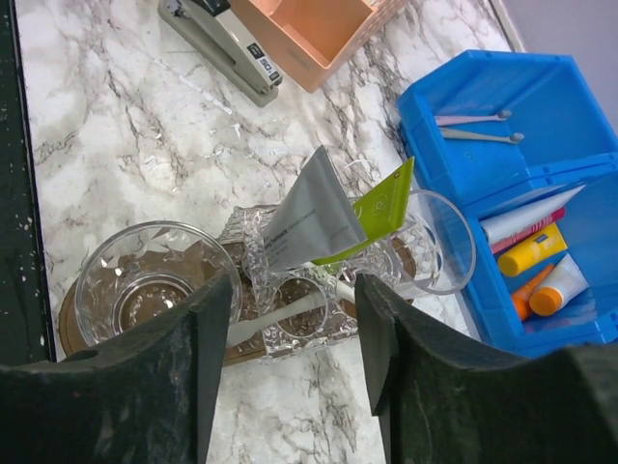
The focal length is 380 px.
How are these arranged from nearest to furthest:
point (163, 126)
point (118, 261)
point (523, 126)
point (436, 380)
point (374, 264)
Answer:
point (436, 380), point (118, 261), point (374, 264), point (163, 126), point (523, 126)

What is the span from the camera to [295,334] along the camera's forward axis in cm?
23.5

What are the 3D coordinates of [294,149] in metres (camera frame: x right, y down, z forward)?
(-0.017, -0.090, 0.406)

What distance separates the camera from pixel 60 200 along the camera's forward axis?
0.301 metres

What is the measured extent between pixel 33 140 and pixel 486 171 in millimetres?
508

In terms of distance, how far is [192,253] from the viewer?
9.46 inches

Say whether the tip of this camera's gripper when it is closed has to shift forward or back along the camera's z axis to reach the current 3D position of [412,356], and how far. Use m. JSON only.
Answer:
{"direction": "back", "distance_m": 0.074}

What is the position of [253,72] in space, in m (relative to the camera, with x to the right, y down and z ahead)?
(-0.058, -0.162, 0.380)

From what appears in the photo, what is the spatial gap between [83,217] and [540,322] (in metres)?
0.451

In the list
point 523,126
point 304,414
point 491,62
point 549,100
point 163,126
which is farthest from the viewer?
point 523,126

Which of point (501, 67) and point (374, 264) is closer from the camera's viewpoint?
point (374, 264)

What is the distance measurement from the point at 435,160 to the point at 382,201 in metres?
0.231

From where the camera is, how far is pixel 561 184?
0.391 m

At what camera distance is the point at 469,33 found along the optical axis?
0.620 meters

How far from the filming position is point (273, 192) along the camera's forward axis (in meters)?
0.380

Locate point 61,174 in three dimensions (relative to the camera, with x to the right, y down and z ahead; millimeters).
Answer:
(-204, -49, 308)

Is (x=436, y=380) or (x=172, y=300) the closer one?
(x=436, y=380)

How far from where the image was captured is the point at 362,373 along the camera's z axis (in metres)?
0.355

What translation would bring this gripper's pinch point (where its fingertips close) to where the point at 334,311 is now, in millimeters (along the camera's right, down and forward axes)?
(22, 33, 101)

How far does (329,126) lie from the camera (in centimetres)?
43.5

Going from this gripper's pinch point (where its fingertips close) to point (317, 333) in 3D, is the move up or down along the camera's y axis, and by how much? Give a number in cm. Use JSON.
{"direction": "down", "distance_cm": 4.4}

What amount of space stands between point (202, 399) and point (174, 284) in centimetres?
19.1

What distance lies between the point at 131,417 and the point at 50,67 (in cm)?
38.0

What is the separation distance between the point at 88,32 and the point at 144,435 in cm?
40.9

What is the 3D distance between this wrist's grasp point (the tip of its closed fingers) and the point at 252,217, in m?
0.101

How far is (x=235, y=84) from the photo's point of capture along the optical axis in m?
0.401

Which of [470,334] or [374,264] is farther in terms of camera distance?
[470,334]
